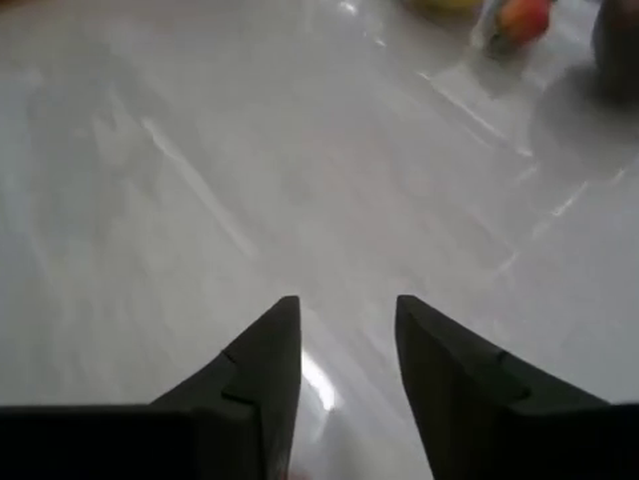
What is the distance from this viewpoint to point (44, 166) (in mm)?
210

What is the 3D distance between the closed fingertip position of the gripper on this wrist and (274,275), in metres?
0.084

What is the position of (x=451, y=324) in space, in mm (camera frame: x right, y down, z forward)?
(27, 17, 89)

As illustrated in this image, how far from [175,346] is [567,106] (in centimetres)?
25.3

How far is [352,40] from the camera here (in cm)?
27.9

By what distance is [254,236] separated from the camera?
0.651 ft

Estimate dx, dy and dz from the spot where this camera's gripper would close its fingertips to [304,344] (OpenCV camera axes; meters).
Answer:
(-0.013, 0.022, 0.064)

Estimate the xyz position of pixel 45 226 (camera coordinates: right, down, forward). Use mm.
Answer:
(-124, -6, 192)

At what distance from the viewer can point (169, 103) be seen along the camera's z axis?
0.239m

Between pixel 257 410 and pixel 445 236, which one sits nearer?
pixel 257 410

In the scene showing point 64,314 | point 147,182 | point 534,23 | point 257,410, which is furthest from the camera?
point 534,23

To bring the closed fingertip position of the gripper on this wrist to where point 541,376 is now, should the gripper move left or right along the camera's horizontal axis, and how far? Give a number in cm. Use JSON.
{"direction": "right", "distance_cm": 2.7}

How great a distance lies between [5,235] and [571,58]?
1.107 feet

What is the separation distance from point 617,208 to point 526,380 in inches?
7.84

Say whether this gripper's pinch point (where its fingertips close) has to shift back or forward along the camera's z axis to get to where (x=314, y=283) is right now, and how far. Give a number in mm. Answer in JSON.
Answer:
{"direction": "forward", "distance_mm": 79}

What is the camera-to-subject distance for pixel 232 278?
18.7 cm

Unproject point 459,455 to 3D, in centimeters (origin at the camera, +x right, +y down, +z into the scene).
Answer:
(2.3, 3.6, 7.2)

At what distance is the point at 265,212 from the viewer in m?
0.206

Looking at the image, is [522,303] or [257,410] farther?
[522,303]

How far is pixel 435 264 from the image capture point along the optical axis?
0.197m

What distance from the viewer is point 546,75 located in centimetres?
27.4

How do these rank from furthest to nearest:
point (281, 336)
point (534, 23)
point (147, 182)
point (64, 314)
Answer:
point (534, 23), point (147, 182), point (64, 314), point (281, 336)

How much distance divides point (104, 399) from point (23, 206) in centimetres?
10.3

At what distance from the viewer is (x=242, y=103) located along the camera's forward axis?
243 millimetres

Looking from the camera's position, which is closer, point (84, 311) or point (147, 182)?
point (84, 311)

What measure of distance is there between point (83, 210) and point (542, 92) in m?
0.263

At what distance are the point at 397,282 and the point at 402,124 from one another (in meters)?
0.098
